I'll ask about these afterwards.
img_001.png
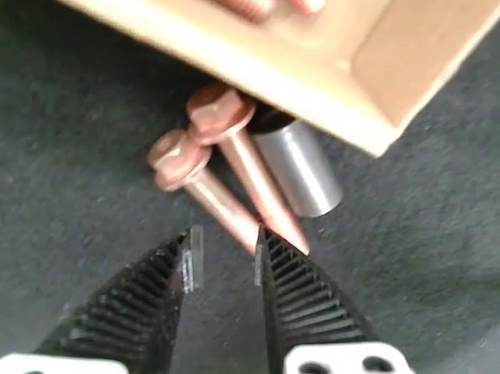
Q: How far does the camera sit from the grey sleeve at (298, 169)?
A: About 11.4 cm.
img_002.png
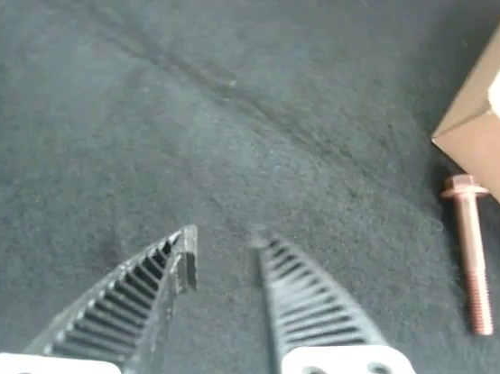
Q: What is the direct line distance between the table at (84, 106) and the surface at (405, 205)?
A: About 14.9 cm.
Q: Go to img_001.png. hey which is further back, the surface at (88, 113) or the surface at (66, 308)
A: The surface at (66, 308).
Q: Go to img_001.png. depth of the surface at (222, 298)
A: About 15.1 cm.
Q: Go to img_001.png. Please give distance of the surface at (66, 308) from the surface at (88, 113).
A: About 8.8 cm.
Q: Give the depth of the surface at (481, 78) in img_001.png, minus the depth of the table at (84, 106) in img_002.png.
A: -5.9 cm.
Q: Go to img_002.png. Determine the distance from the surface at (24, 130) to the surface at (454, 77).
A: About 21.7 cm.
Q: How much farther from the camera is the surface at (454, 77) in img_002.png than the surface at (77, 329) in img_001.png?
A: 14.7 cm.
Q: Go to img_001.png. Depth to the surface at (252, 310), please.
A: About 15.6 cm.
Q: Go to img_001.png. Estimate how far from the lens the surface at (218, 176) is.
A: About 13.1 cm.
